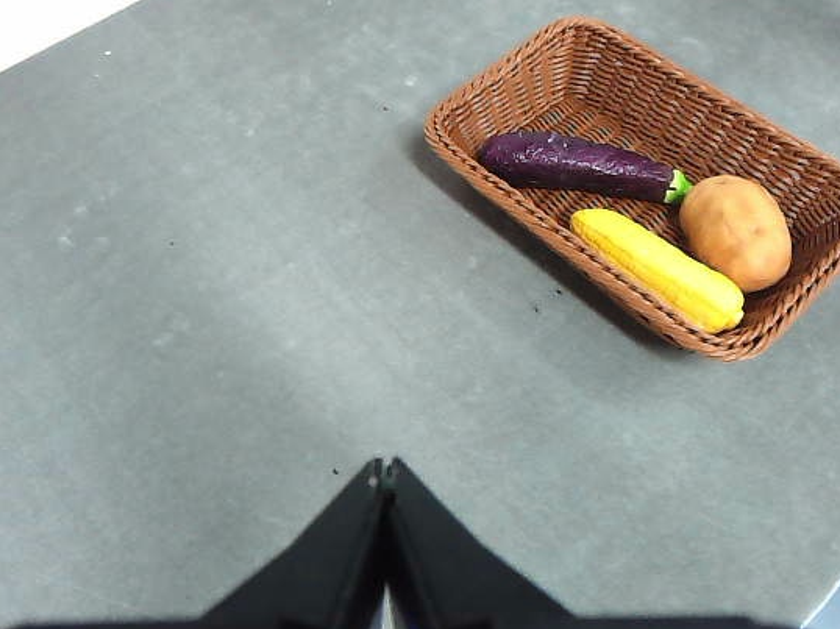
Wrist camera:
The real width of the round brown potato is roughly 0.085 meters.
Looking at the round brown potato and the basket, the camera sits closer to the round brown potato.
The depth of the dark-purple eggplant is 0.554 meters.
